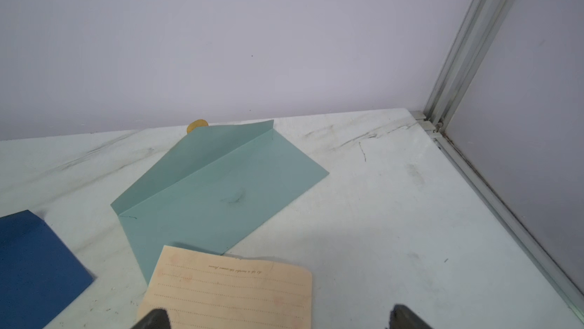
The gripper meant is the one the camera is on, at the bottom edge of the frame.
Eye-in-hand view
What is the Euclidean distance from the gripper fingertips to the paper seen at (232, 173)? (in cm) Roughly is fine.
22 cm
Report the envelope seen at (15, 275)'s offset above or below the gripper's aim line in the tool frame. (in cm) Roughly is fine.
down 8 cm
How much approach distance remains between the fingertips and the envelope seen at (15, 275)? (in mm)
95 mm
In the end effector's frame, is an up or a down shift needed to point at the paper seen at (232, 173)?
down
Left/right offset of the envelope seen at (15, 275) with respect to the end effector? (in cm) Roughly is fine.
left 24 cm
